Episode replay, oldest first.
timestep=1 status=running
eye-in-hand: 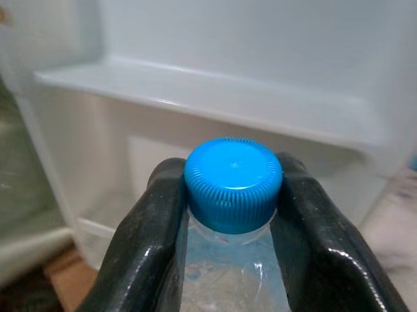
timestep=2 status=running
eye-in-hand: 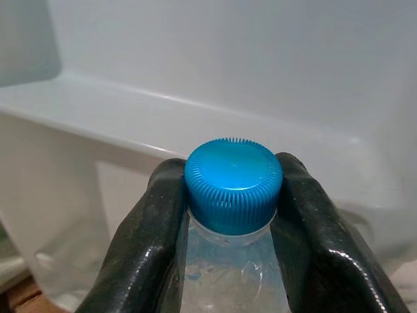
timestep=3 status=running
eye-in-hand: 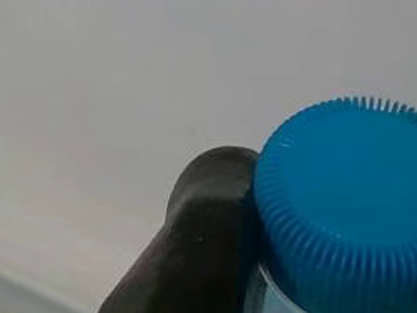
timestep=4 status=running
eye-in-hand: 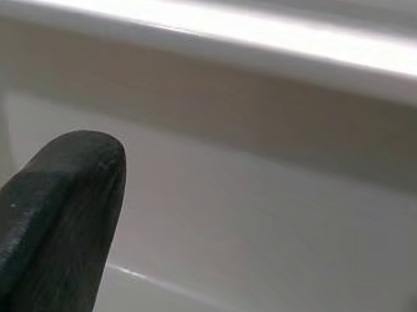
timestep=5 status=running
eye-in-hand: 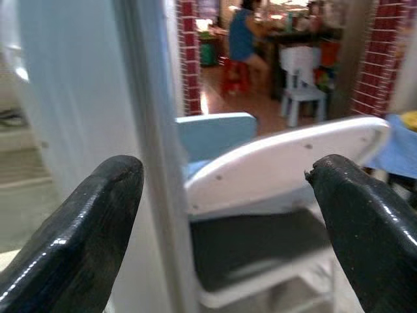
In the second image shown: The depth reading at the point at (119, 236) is 61 mm.
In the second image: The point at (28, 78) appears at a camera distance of 232 mm.
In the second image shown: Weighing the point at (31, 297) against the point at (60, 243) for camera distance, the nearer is the point at (60, 243).
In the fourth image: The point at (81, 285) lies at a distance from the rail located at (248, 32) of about 78 mm.
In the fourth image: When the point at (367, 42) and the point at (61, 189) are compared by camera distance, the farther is the point at (367, 42).
